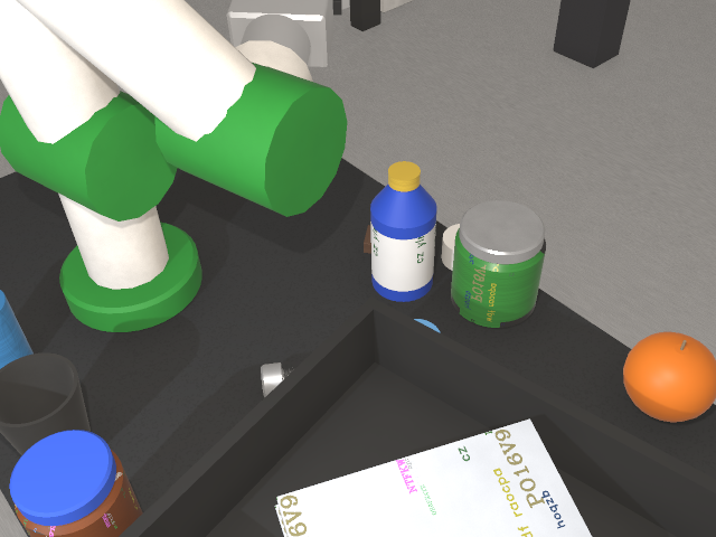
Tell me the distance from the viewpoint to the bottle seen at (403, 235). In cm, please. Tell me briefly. Close to 72.1 cm.
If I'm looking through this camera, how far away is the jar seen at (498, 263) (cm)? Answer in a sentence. I'd say 69.1 cm.
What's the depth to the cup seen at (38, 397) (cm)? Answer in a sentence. The cup seen at (38, 397) sits about 64.7 cm away.
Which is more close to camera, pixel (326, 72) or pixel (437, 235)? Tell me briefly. Pixel (437, 235).
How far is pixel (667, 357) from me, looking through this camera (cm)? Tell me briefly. About 63.0 cm from the camera.
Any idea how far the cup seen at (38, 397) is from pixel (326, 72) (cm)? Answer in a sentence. I get 214.3 cm.
